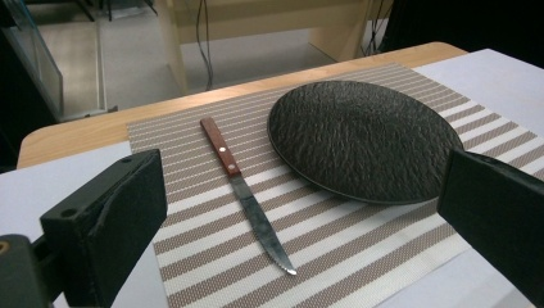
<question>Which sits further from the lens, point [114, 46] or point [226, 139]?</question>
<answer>point [114, 46]</answer>
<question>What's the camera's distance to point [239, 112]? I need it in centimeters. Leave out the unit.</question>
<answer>36.0</answer>
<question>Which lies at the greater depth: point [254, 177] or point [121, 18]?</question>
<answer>point [121, 18]</answer>
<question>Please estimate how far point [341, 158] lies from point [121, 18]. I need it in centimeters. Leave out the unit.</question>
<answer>312.2</answer>
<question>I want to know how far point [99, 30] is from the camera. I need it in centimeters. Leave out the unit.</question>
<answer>243.9</answer>
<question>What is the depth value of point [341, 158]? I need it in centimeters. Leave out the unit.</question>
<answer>28.8</answer>
